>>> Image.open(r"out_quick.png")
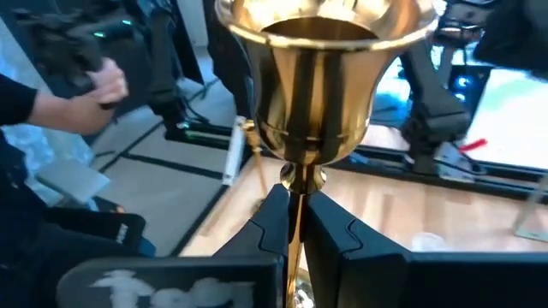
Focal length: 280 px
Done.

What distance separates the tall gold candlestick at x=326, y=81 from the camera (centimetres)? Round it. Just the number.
6
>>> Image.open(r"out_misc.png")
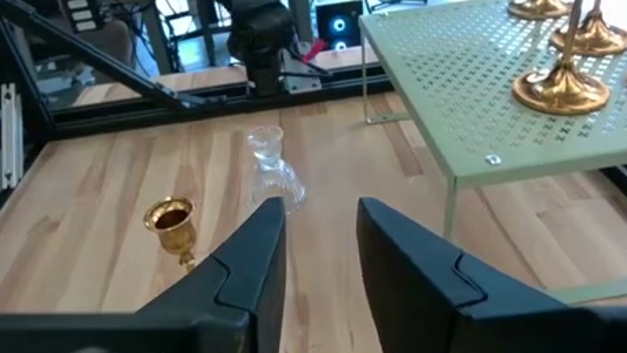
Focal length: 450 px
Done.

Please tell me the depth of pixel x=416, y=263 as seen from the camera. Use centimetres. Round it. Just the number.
7
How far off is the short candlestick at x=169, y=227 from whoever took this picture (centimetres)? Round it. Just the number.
27
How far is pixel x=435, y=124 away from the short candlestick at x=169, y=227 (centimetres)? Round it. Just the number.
21
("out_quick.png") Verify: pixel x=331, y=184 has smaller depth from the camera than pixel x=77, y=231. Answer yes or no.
yes
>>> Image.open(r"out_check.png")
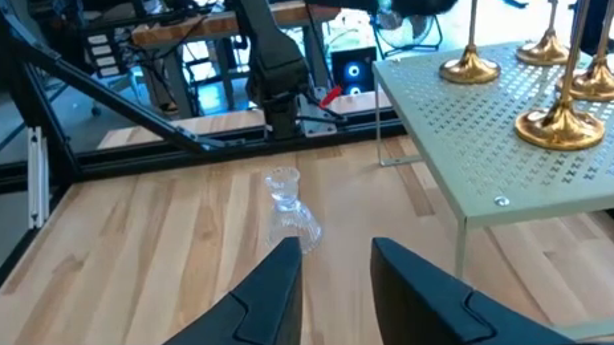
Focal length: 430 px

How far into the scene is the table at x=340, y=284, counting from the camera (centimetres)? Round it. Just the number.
45
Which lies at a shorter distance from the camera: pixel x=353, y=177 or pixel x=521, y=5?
pixel x=353, y=177
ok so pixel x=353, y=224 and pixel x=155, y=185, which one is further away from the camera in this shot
pixel x=155, y=185
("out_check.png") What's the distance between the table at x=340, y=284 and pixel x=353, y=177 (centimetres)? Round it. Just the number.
20
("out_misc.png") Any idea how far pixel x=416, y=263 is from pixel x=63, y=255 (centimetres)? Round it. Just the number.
51
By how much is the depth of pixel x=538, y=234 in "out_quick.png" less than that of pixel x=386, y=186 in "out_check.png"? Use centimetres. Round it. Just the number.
17
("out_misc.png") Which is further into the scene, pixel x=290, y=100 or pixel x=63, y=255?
pixel x=290, y=100
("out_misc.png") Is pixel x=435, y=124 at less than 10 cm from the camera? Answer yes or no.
no
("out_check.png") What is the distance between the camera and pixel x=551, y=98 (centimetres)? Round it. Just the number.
42
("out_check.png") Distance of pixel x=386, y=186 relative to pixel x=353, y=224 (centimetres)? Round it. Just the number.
9
